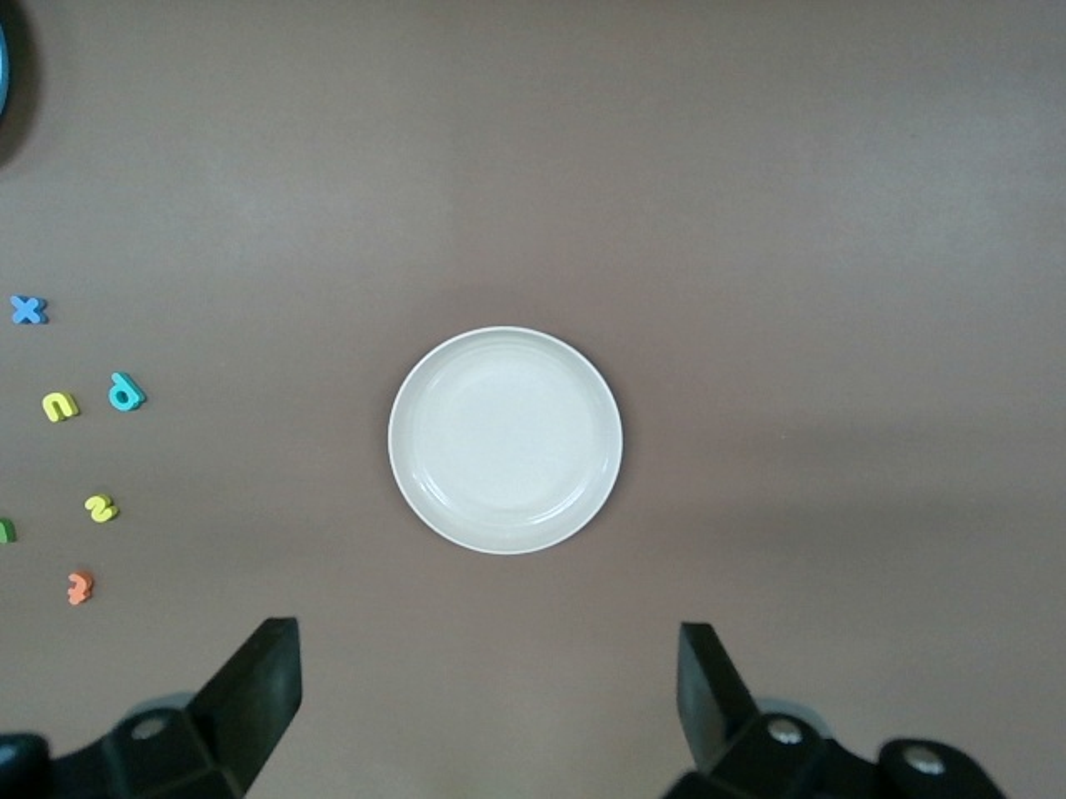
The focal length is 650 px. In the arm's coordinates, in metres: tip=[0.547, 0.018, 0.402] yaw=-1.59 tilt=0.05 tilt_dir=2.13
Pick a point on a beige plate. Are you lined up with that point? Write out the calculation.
Beige plate: pixel (503, 440)
Where the gripper would land: (541, 403)
Error right in the picture ≈ -0.033 m
Error up in the picture ≈ -0.032 m
Picture right, in the arm's axes = (cos(yaw), sin(yaw)) = (cos(-1.59), sin(-1.59)) = (-0.019, -1.000)
Picture up, in the arm's axes = (-sin(yaw), cos(yaw)) = (1.000, -0.019)
Move = error right × picture right + error up × picture up = -0.033 × (-0.019, -1.000) + (-0.032) × (1.000, -0.019) = (-0.031, 0.034) m
New position = tip + move = (0.547, 0.018) + (-0.031, 0.034) = (0.516, 0.052) m
Length of the move = √((-0.031)² + 0.034²) = 0.046 m
Lined up (within 0.02 m)? 0.046 ≥ 0.02, so no
